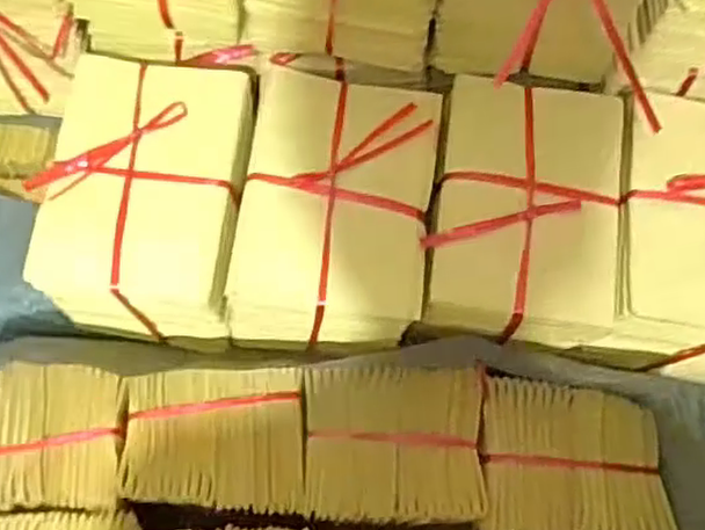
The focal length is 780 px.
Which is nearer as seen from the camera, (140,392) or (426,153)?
(426,153)

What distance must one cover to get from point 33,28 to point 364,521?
427 millimetres

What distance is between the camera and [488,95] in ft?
1.753

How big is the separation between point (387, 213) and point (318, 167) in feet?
0.178

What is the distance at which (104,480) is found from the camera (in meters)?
0.577

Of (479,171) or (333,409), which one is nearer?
(479,171)

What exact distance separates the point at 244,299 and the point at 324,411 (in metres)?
0.140

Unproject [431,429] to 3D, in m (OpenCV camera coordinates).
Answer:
(0.061, 0.127, 0.604)

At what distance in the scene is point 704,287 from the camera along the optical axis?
0.507 meters

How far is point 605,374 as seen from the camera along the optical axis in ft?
1.778

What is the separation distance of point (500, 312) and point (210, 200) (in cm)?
19.9

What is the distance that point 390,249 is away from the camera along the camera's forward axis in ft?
1.643

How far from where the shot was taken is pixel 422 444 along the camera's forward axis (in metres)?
0.592

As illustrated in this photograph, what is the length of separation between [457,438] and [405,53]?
0.928ft

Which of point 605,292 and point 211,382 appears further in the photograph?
point 211,382

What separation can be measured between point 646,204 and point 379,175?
17.4cm

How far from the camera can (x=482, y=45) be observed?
53.1 cm

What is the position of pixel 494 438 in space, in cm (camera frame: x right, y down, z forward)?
(10.8, 13.3, 60.4)

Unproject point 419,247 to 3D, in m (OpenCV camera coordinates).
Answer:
(0.042, -0.011, 0.505)

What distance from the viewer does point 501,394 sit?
0.615 m

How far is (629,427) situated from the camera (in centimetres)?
60.9
